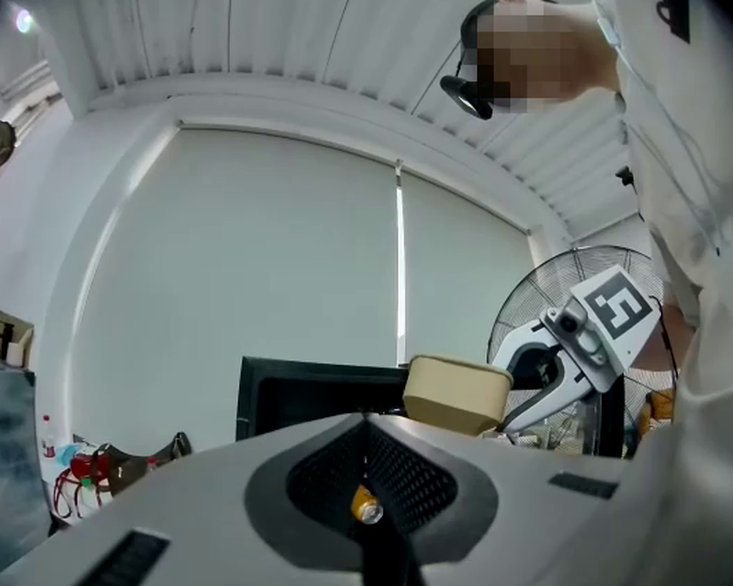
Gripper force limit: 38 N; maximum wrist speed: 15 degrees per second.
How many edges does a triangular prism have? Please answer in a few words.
Nine edges.
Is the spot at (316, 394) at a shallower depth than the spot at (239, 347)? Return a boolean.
true
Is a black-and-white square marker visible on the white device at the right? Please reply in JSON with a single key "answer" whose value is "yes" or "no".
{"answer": "yes"}
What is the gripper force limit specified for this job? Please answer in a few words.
38 N.
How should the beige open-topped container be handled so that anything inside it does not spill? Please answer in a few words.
Keep it upright and level.
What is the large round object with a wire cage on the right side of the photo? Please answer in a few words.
A large fan.
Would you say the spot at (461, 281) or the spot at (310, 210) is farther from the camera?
The spot at (461, 281), it's more distant.
